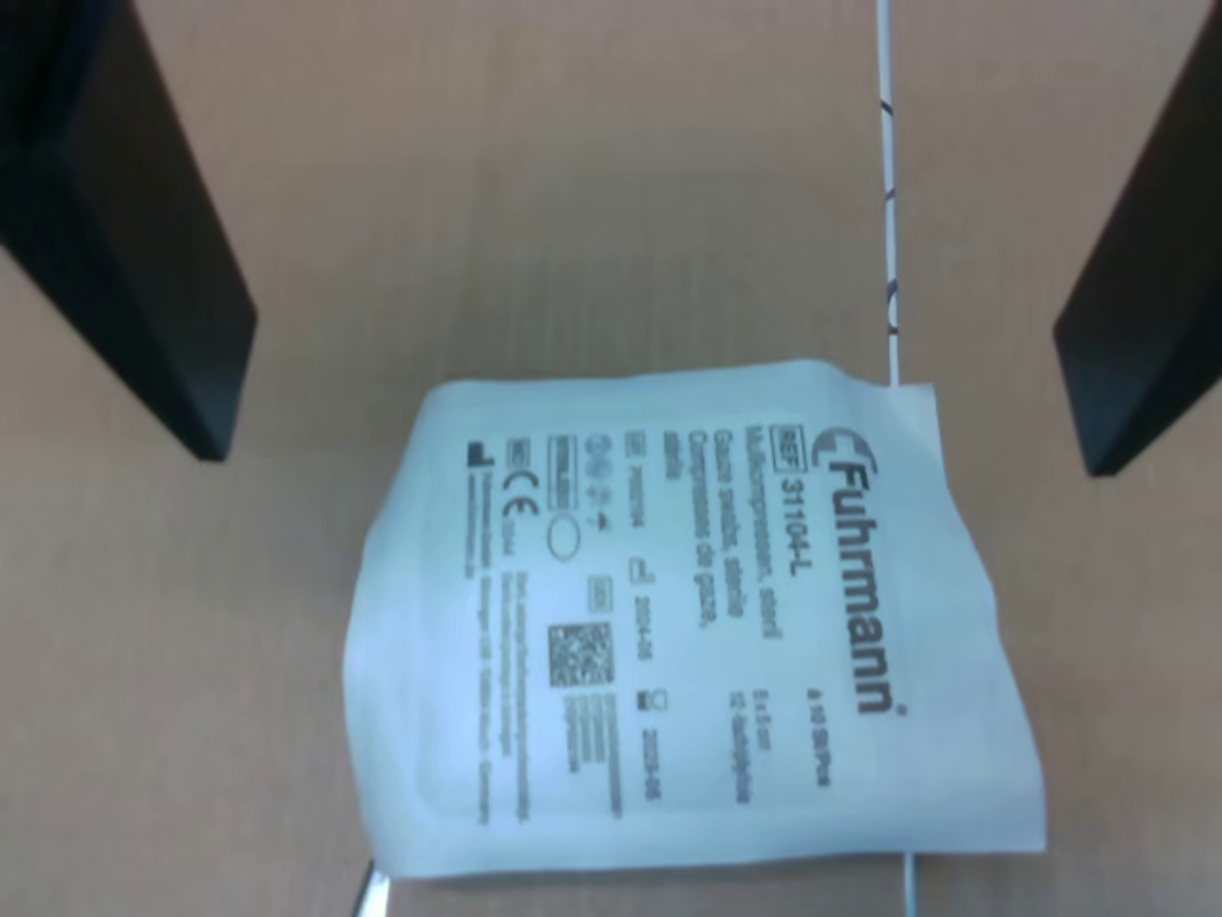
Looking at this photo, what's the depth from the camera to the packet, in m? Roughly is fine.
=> 0.16 m
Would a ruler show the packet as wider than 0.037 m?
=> yes
